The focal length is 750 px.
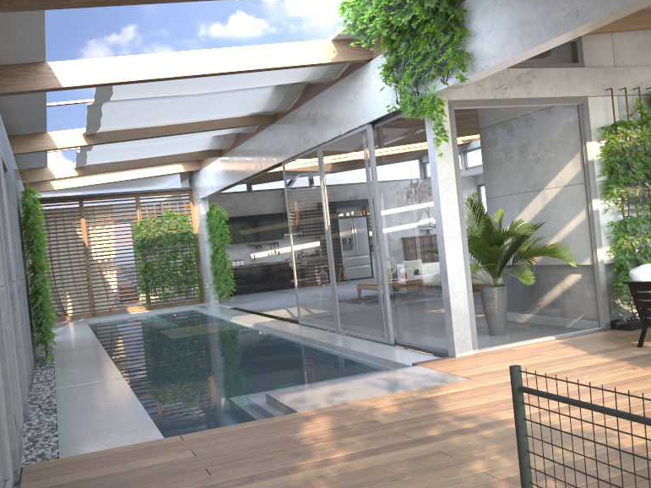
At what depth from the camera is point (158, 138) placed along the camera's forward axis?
13.2 metres

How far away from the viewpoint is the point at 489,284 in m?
7.89

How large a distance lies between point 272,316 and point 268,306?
102 inches

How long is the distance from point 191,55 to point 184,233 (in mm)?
12276

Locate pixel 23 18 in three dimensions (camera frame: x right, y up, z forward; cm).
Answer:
(-246, 184, 621)

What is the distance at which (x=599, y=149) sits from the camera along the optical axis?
27.6 ft

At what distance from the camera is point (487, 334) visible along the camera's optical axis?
25.8ft

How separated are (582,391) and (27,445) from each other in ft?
14.2

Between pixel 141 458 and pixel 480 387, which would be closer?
pixel 141 458

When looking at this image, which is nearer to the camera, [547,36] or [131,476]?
[131,476]

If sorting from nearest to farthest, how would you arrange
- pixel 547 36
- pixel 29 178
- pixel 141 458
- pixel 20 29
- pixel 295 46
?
pixel 141 458
pixel 547 36
pixel 20 29
pixel 295 46
pixel 29 178

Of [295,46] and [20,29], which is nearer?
[20,29]

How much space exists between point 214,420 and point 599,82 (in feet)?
18.5

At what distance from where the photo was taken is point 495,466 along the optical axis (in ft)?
13.5

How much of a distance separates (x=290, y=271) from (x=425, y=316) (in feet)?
46.3

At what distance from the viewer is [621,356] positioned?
22.2 feet

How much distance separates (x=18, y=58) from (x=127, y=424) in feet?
12.1

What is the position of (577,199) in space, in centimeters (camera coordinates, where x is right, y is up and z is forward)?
(283, 50, 832)

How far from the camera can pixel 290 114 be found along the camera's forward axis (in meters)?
11.9

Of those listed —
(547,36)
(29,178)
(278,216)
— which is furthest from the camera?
(278,216)

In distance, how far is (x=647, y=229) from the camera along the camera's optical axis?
843 centimetres

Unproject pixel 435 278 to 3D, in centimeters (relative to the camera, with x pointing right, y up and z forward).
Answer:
(120, -37, 812)

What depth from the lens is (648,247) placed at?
863cm
